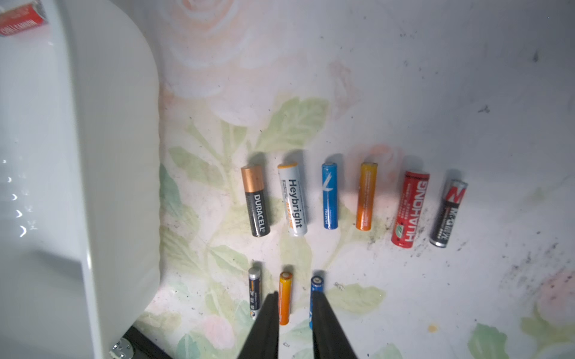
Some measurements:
Estimate the actual length of the red battery located at [416, 181].
Answer:
Approximately 4.8cm.
